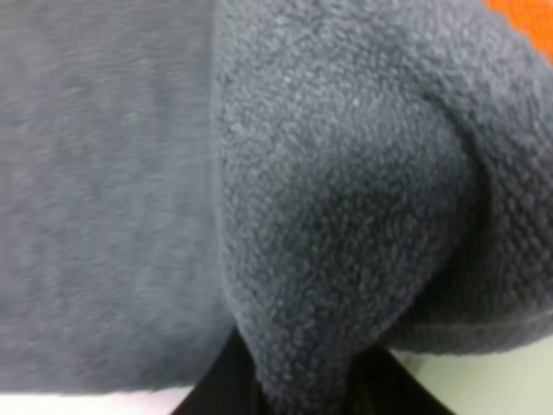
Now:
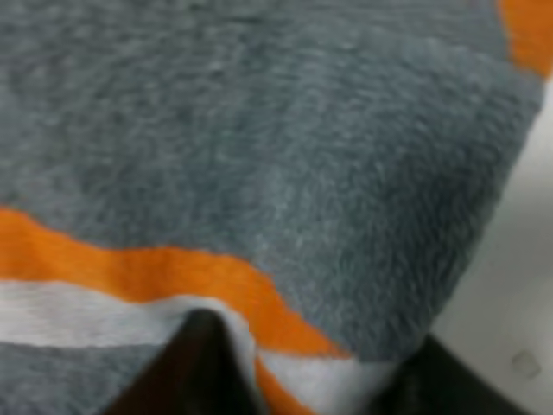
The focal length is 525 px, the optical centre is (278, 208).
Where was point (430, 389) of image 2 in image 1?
on the gripper
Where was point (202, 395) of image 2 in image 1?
on the gripper
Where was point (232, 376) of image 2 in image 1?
on the gripper
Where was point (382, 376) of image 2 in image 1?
on the gripper
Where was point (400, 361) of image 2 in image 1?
on the gripper
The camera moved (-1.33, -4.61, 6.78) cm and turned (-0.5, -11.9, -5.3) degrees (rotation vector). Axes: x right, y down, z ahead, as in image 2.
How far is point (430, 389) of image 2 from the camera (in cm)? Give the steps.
Match in image 1: it moves with the camera, so can't triangulate
Depth: about 8.0 cm
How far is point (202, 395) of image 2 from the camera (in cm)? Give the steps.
Match in image 1: it moves with the camera, so can't triangulate
Depth: about 8.1 cm
